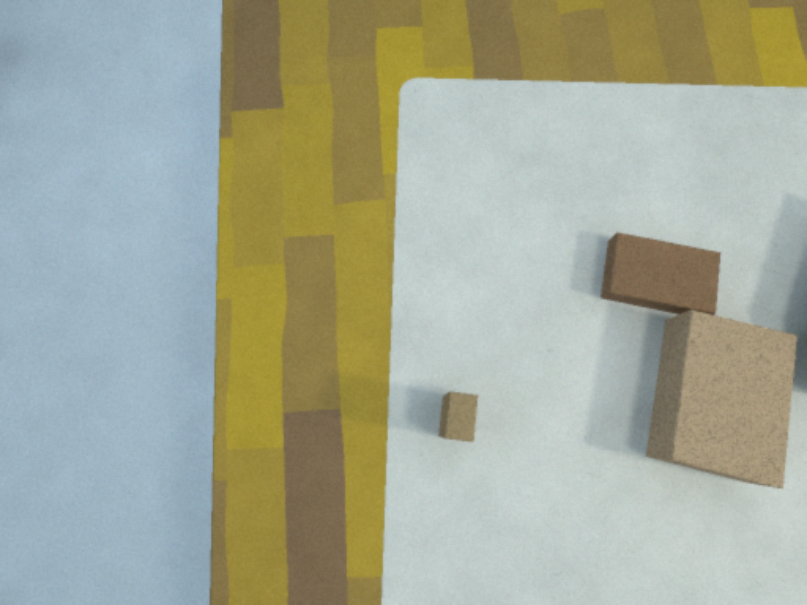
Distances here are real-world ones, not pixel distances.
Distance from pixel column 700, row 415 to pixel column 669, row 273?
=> 4.2 inches
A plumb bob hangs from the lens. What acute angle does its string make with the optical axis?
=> 13°
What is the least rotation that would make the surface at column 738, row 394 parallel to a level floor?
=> 0°
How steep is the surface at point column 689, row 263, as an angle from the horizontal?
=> 0°
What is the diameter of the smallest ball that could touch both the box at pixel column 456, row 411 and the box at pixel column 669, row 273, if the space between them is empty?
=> 5.2 inches
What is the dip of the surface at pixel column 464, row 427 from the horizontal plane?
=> 0°
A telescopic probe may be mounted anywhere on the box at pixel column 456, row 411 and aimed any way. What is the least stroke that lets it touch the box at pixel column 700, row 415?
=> 5.3 inches
